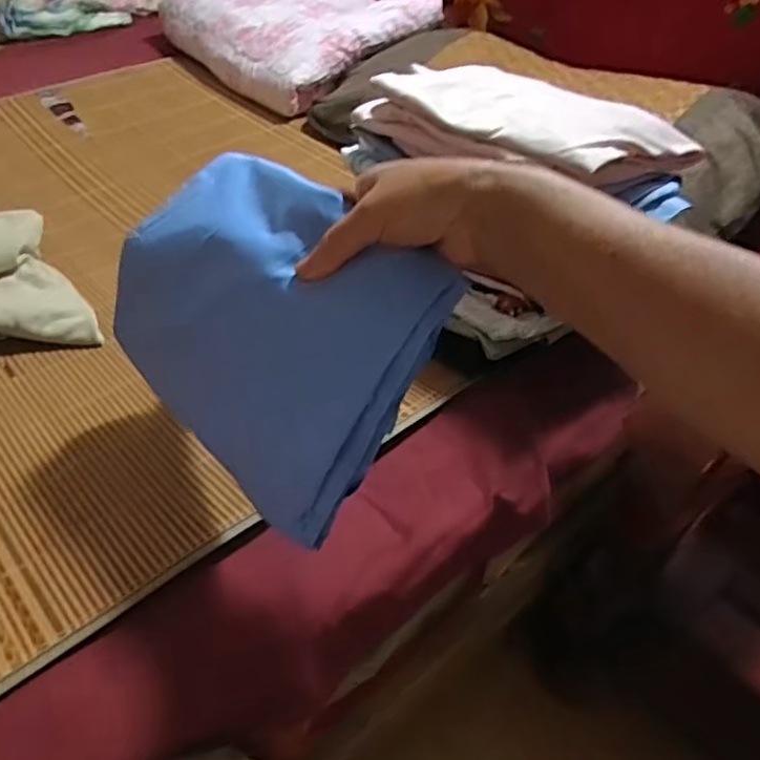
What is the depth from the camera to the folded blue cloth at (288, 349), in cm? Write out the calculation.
Edges: (121, 247), (398, 416)
Actual size parallel to the image plane: about 22.4 cm
Size in the image = sqrt((398 - 121)^2 + (416 - 247)^2) = 324 px
Focal length: about 670 px
Depth = focal length * actual size / size in the image = 670 * 22.4 / 324 = 46.3 cm
